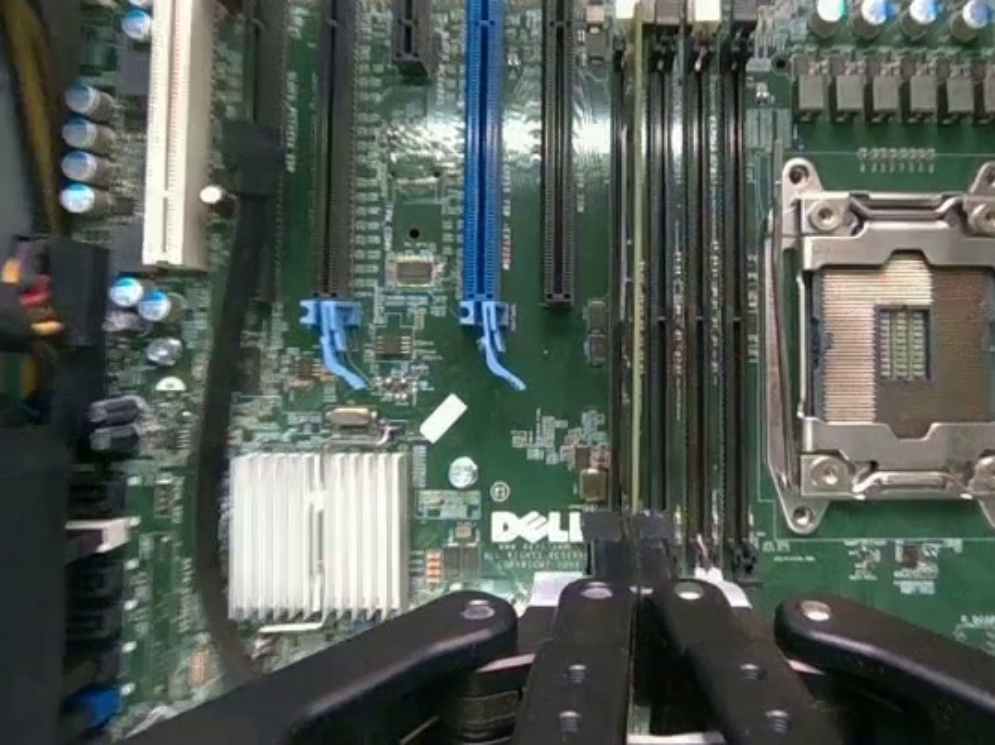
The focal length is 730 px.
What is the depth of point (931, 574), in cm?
20.1
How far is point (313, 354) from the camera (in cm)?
20.1
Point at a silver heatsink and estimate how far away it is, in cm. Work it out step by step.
Position in the image: (320, 533)
Edges: (230, 537), (407, 537)
Size in the image = 407 - 230 = 177 px
Actual size ≈ 4.7 cm
Distance = focal length * actual size / size in the image = 730 * 4.7 / 177 = 19.4 cm
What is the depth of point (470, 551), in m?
0.198
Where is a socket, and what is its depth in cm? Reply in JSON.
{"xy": [907, 348], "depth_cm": 20.2}
